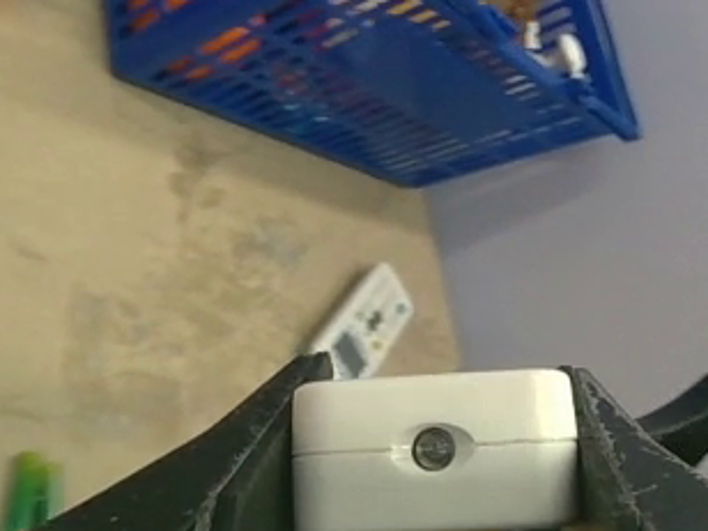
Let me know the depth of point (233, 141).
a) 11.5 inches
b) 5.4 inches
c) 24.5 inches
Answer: c) 24.5 inches
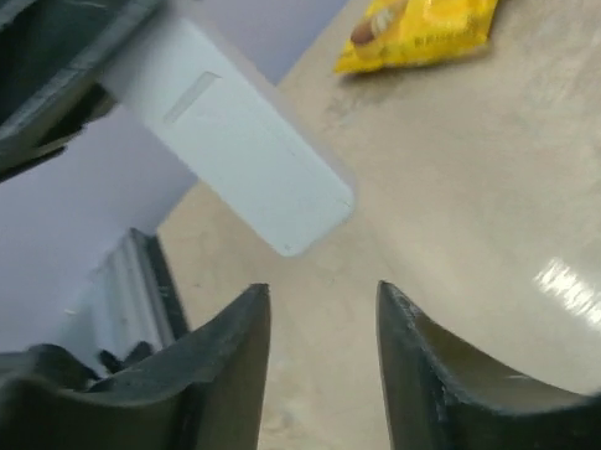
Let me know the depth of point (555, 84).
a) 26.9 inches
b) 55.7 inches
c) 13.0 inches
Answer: c) 13.0 inches
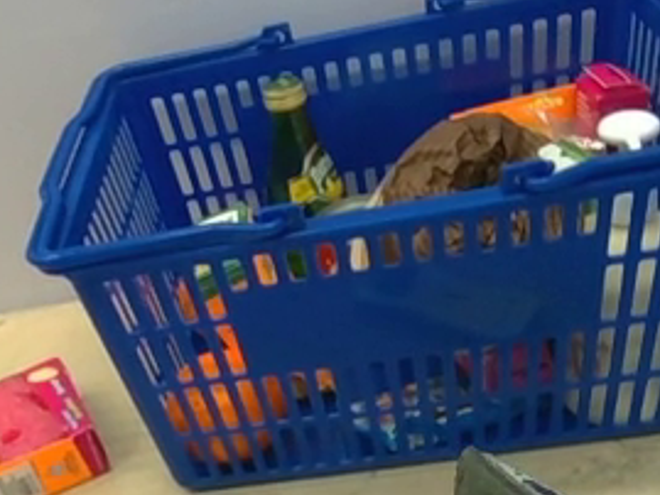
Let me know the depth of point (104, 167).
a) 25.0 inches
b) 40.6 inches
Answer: a) 25.0 inches
